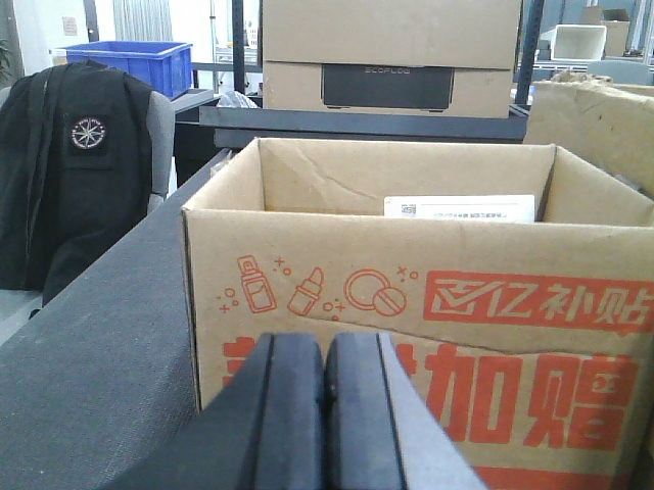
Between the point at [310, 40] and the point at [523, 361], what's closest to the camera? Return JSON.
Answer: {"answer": "point at [523, 361]"}
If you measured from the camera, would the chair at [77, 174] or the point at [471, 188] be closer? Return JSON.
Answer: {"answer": "point at [471, 188]"}
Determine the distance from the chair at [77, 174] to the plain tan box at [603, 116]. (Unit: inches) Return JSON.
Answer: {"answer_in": 40.4}
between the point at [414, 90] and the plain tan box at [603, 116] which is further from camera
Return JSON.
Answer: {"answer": "point at [414, 90]"}
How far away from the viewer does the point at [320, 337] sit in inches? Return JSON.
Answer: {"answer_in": 8.8}
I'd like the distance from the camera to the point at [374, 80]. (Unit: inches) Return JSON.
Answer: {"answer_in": 36.3}
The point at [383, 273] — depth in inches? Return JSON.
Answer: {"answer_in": 8.0}
